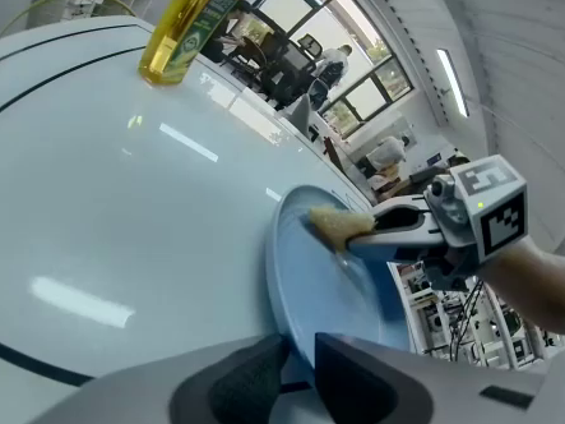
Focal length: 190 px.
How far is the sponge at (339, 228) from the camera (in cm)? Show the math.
Real size ≈ 4.6 cm
Opposite edges: (335, 249), (343, 211)
Size in the image = √((343 - 335)² + (249 - 211)²) = 39 px
Depth = focal length × real size / size in the image = 190 × 4.6 / 39 = 22.4 cm
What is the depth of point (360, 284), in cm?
23.3
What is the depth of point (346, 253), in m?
0.23
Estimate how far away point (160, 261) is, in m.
0.10
